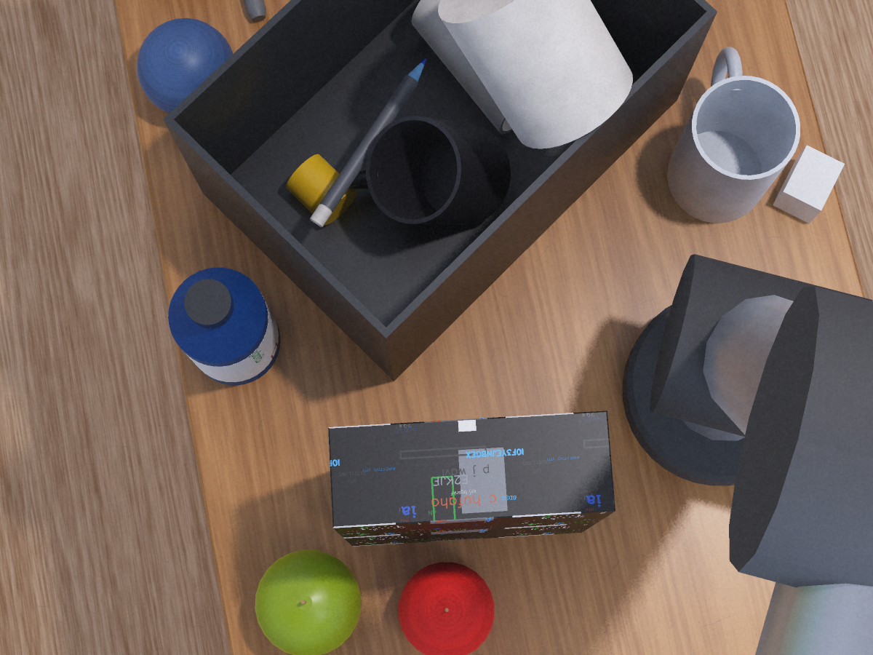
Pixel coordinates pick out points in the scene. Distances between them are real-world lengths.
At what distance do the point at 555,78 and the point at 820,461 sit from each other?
0.495 metres

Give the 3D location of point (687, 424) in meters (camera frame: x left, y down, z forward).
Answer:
(-0.174, 0.067, 1.064)

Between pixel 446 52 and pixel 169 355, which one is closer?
pixel 446 52

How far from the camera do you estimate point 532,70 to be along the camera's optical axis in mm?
936

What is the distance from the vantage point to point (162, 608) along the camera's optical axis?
1692 mm

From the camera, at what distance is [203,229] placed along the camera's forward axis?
3.716 feet

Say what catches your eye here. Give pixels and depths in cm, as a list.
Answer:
- box (471, 478): 88.7 cm
- cylinder (317, 185): 110.0 cm

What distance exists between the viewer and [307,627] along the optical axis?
3.330 feet

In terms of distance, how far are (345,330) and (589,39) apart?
0.930 ft

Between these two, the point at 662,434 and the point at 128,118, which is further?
the point at 128,118

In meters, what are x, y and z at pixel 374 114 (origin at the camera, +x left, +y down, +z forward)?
(0.046, -0.159, 1.146)

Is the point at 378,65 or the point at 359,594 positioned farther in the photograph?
the point at 378,65

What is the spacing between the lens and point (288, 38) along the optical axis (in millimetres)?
1019

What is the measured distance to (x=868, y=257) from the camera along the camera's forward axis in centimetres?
176.7

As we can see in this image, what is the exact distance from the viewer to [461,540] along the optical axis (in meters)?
1.089

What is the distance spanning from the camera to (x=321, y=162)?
1.109 m

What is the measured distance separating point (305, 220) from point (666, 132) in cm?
27.7

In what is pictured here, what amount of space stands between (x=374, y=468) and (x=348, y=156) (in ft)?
1.076
